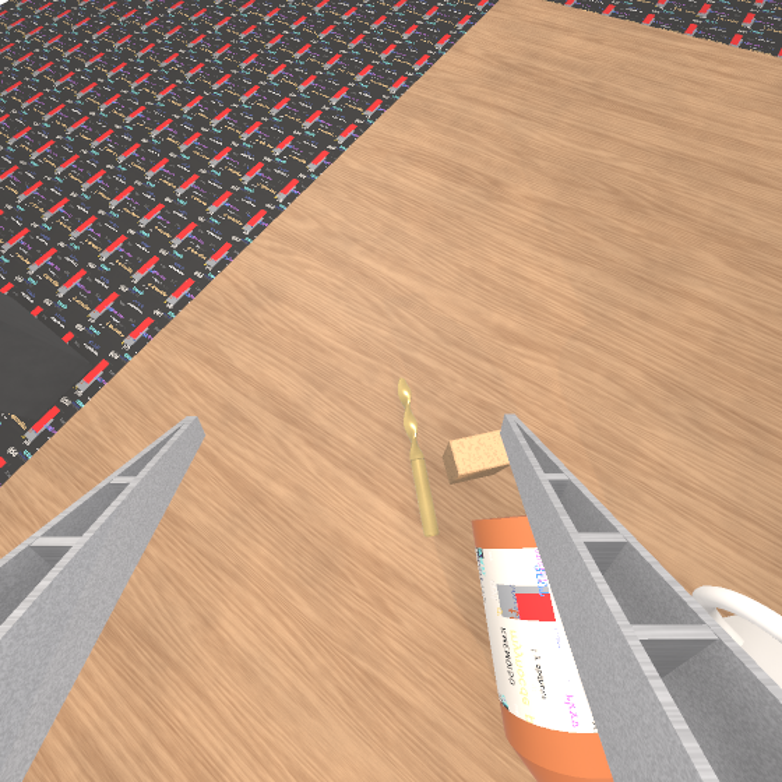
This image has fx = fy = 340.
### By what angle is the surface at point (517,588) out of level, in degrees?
37

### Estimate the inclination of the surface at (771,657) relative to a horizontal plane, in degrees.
90

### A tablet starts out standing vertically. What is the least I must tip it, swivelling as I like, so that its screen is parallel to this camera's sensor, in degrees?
69

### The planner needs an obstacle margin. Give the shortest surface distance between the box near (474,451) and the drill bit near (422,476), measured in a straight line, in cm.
1.3

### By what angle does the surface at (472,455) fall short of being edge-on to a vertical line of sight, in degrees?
90

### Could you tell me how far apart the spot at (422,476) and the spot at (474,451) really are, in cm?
5.4

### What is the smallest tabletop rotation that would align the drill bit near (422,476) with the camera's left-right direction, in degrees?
81

